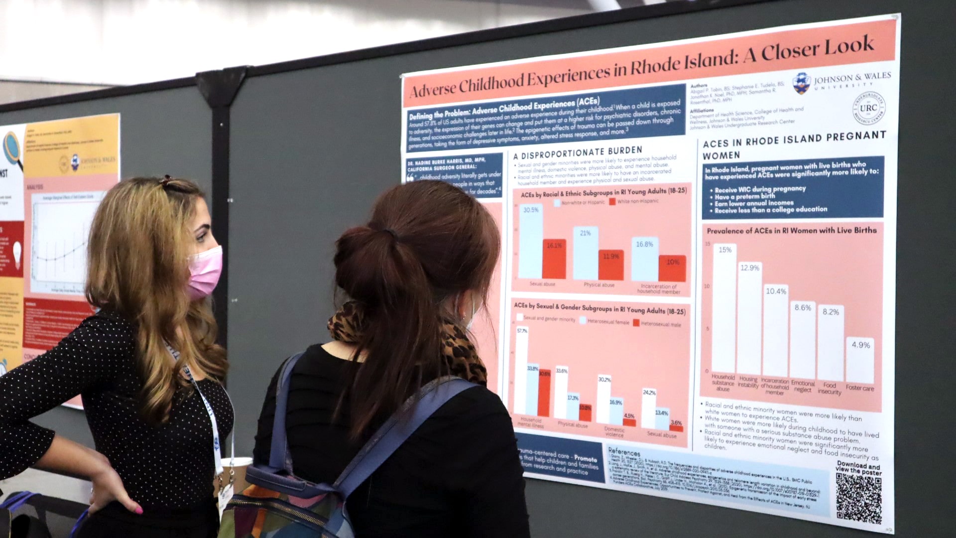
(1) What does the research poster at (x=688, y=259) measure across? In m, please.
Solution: 1.09 m
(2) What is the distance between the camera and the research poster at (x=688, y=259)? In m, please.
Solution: 1.96 m
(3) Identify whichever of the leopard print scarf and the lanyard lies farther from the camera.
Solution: the lanyard
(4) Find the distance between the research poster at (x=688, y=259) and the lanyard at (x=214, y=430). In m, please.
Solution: 0.97 m
